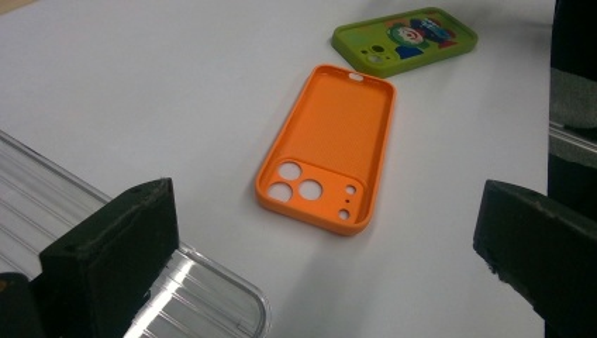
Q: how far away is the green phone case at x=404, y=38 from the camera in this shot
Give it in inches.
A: 12
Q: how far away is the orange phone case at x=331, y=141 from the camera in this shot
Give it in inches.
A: 9
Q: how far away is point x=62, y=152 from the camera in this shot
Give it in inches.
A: 8
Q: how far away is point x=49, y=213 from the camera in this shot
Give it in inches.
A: 7
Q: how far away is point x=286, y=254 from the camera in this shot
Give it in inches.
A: 7
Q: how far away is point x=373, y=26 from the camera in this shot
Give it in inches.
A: 13
